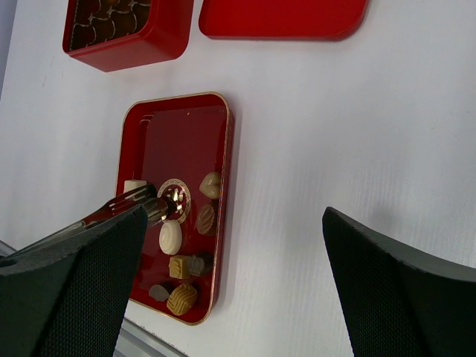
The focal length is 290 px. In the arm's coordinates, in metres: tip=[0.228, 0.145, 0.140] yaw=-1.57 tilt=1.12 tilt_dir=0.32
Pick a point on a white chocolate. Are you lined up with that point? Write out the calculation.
White chocolate: pixel (171, 232)
Going straight down, the gripper lands at: (314, 217)
Error right in the image ≈ -0.158 m
Error up in the image ≈ -0.016 m
Image right, in the arm's axes = (cos(yaw), sin(yaw)) = (cos(-1.57), sin(-1.57)) = (0.001, -1.000)
Image up, in the arm's axes = (-sin(yaw), cos(yaw)) = (1.000, 0.001)
Move = error right × image right + error up × image up = -0.158 × (0.001, -1.000) + (-0.016) × (1.000, 0.001) = (-0.016, 0.158) m
Target = tip + move = (0.228, 0.145) + (-0.016, 0.158) = (0.212, 0.303) m
Length of the move = √((-0.016)² + 0.158²) = 0.159 m
Lined up (within 0.02 m)? 0.159 ≥ 0.02, so no
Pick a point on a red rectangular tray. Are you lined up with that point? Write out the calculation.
Red rectangular tray: pixel (162, 40)
Going straight down, the gripper lands at: (314, 217)
Error right in the image ≈ -0.157 m
Error up in the image ≈ 0.201 m
Image right, in the arm's axes = (cos(yaw), sin(yaw)) = (cos(-1.57), sin(-1.57)) = (0.001, -1.000)
Image up, in the arm's axes = (-sin(yaw), cos(yaw)) = (1.000, 0.001)
Move = error right × image right + error up × image up = -0.157 × (0.001, -1.000) + 0.201 × (1.000, 0.001) = (0.201, 0.157) m
Target = tip + move = (0.228, 0.145) + (0.201, 0.157) = (0.429, 0.302) m
Length of the move = √(0.201² + 0.157²) = 0.255 m
Lined up (within 0.02 m)? 0.255 ≥ 0.02, so no
